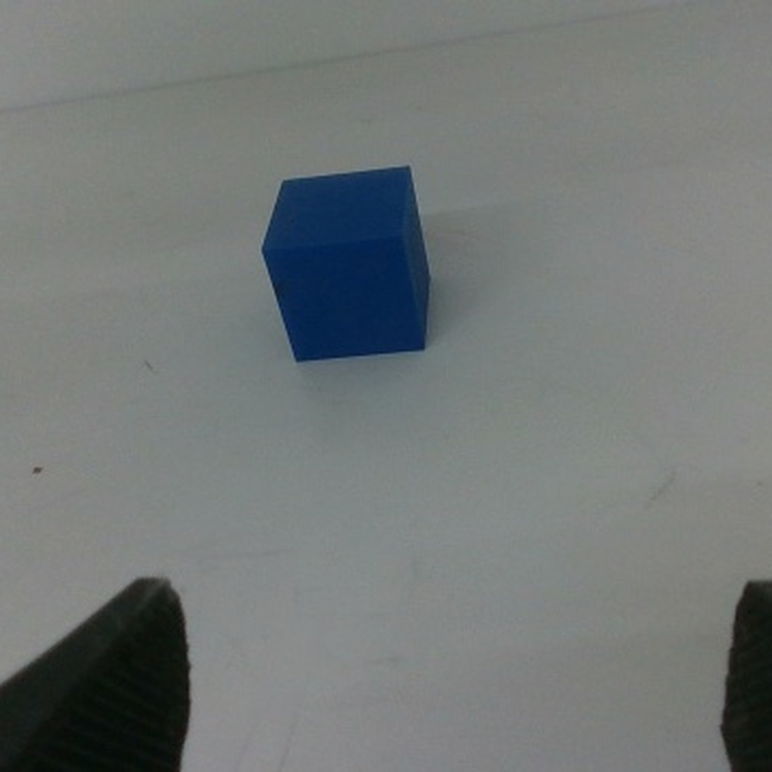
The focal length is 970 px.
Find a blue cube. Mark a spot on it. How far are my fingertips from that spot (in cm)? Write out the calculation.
Where the fingertips would meet: at (452, 652), depth ≈ 11.9 cm
Blue cube: at (344, 239), depth ≈ 33.3 cm
Ahead = object depth - fingertip depth = 33.3 - 11.9 = 21.4 cm
Right of the fingertips ≈ -2.4 cm
Down from the fingertips ≈ -8.4 cm
Total distance = sqrt(ahead^2 + right^2 + down^2) = sqrt(21.4^2 + (-2.4)^2 + (-8.4)^2) = 23.1 cm
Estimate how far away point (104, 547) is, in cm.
30.9
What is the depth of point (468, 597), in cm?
26.9
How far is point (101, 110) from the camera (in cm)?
61.9
